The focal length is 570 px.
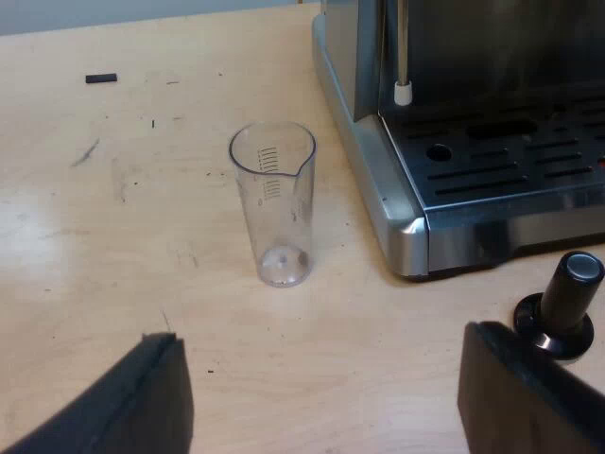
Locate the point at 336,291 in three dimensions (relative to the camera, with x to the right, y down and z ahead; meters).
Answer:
(0.019, 0.036, 0.407)

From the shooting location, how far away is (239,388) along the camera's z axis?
0.359 meters

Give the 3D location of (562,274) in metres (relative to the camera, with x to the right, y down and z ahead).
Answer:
(0.145, 0.019, 0.330)

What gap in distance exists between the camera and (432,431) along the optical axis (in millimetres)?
338

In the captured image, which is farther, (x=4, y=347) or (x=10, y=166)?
(x=10, y=166)

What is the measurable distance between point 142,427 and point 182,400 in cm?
2.2

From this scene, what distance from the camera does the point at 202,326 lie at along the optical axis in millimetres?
390

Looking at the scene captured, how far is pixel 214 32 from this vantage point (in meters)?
0.654

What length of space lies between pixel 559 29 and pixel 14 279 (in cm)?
44.3

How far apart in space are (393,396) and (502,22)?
276 millimetres

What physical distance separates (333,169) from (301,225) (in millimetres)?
136

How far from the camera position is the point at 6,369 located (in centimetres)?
37.3

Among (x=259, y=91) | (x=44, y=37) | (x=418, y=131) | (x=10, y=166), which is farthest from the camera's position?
(x=44, y=37)

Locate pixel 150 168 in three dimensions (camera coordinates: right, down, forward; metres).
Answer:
(-0.138, -0.063, 0.500)

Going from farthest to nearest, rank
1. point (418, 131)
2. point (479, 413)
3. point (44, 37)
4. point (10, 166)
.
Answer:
point (44, 37)
point (10, 166)
point (418, 131)
point (479, 413)

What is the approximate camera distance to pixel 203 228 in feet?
1.481

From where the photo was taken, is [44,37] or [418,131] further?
[44,37]

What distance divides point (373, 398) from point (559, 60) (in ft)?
0.987

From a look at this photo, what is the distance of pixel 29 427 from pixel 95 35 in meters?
0.470

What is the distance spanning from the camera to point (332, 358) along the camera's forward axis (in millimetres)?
371

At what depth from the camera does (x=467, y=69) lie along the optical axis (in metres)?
0.439

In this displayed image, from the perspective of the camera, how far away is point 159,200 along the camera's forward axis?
47.4 cm
